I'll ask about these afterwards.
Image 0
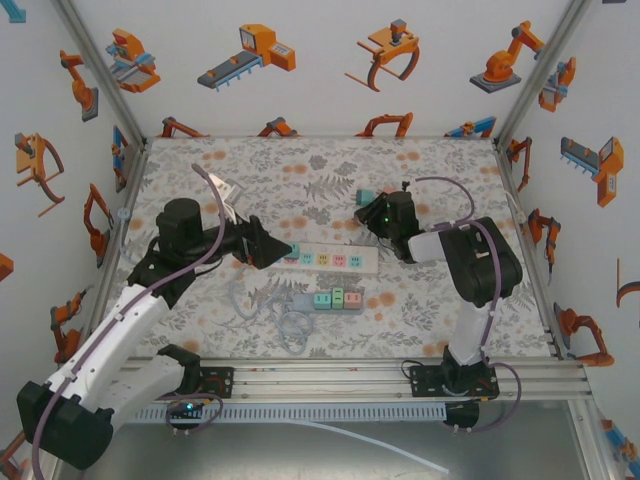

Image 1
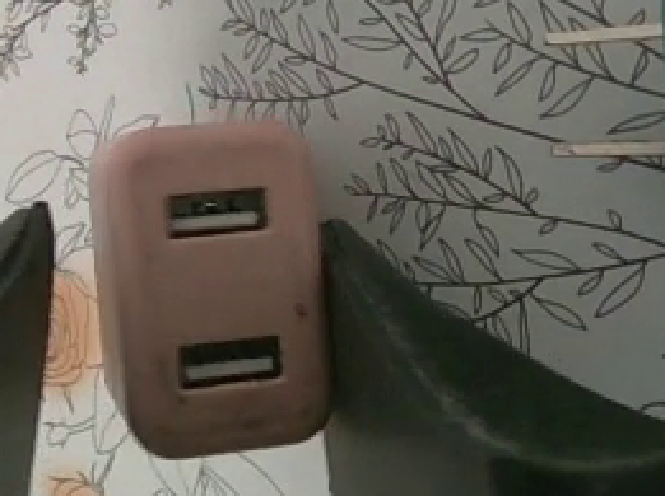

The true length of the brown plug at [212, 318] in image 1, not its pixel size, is 0.040 meters.
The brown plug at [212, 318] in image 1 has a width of 0.028 meters.
